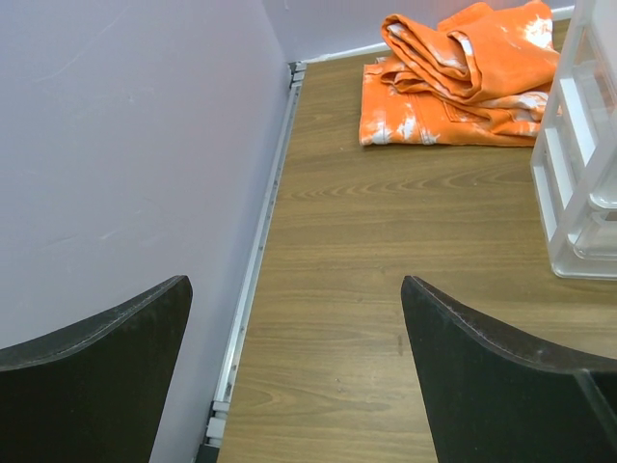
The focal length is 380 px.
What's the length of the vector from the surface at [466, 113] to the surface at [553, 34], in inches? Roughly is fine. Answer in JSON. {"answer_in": 9}
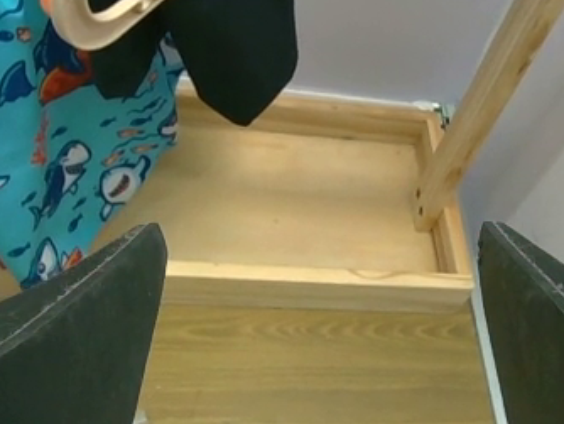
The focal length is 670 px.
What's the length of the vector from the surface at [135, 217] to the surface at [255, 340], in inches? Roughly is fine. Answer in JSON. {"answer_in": 7}
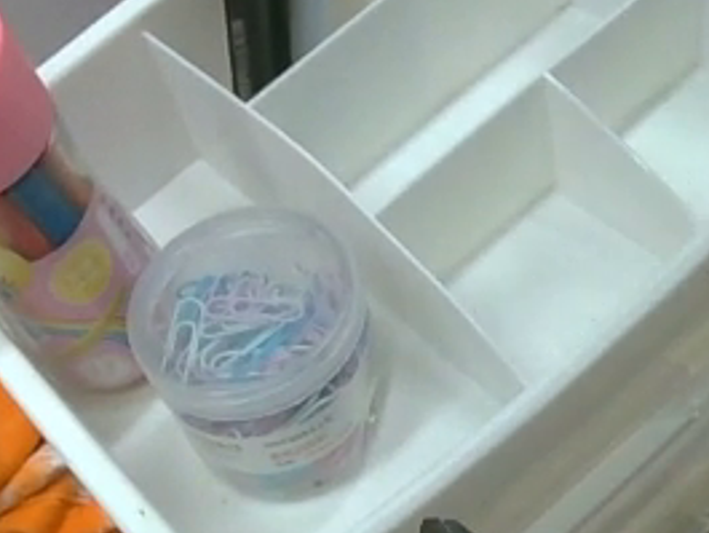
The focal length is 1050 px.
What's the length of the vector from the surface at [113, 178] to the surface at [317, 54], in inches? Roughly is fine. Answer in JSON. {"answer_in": 3}
